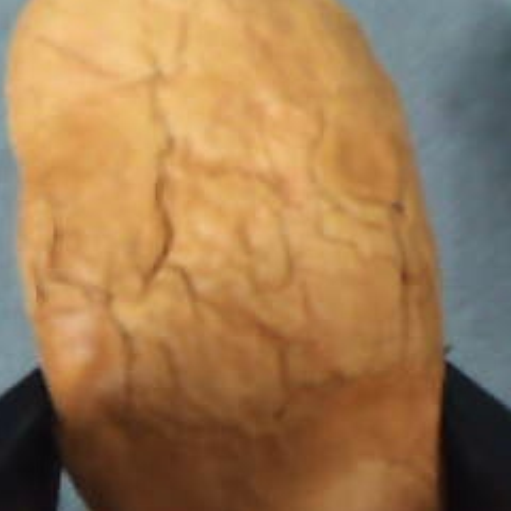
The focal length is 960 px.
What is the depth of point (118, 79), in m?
0.113
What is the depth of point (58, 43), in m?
0.119
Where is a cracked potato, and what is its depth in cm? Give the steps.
Pixel: (222, 273)
Edge pixels: (32, 325), (430, 234)
Size in the image = √((430 − 32)² + (325 − 234)²) = 408 px
Actual size ≈ 4.8 cm
Depth = focal length × actual size ÷ size in the image = 960 × 4.8 ÷ 408 = 11.3 cm
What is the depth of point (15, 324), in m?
0.293
